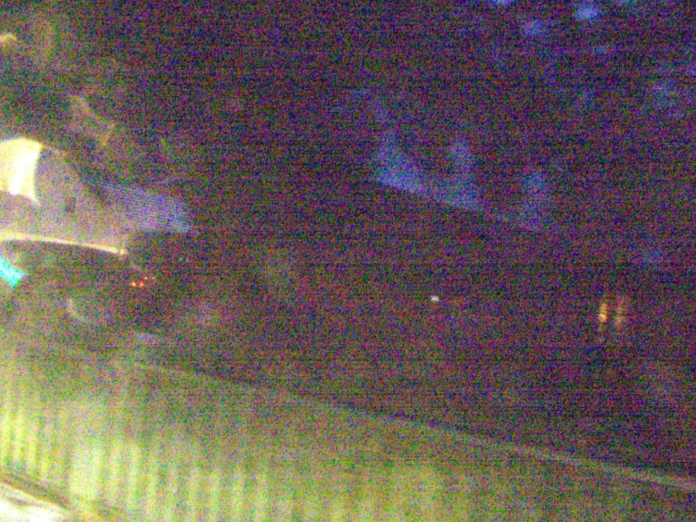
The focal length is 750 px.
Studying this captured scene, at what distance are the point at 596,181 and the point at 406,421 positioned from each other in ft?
7.95

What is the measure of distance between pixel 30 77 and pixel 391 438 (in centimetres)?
419

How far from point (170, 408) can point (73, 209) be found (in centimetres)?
4084

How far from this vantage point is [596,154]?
6.21m

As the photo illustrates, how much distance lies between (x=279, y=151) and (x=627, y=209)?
16.0 ft

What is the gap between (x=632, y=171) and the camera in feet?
18.3

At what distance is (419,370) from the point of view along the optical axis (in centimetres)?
684

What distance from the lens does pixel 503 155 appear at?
6848 mm

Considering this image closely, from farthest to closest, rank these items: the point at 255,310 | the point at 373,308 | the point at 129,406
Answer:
the point at 255,310 > the point at 129,406 > the point at 373,308

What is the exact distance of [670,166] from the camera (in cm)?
484

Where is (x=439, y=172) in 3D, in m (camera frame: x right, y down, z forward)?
(0.85, -0.78, 6.89)

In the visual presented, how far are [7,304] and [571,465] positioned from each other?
7014 mm

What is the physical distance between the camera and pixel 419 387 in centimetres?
626

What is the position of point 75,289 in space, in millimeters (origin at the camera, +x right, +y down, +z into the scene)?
(-3264, 354, 9320)

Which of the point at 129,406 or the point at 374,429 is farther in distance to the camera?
the point at 129,406

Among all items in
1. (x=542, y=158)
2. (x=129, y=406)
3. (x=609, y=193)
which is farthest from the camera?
(x=129, y=406)

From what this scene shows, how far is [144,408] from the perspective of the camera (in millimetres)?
8851

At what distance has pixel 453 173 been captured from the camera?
693 centimetres

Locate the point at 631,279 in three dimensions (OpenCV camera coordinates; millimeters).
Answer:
(5196, 319, 13394)

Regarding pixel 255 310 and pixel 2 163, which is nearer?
pixel 2 163

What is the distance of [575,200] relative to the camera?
6067 mm

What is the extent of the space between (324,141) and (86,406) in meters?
4.12

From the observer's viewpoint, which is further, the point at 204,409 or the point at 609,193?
the point at 204,409
